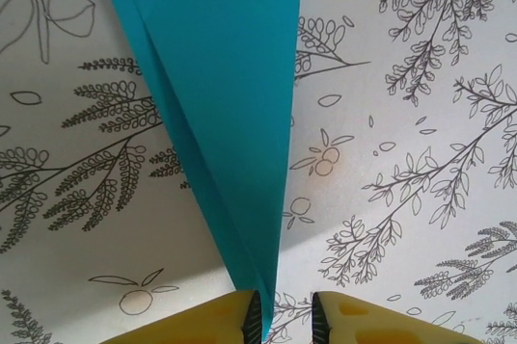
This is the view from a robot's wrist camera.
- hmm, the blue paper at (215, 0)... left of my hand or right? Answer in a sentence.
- Relative to the end effector, the blue paper at (215, 0) falls on the left.
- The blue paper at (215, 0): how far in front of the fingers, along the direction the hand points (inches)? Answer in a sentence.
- For the fingertips to be even with the blue paper at (215, 0), the arm must advance 0.8 inches.
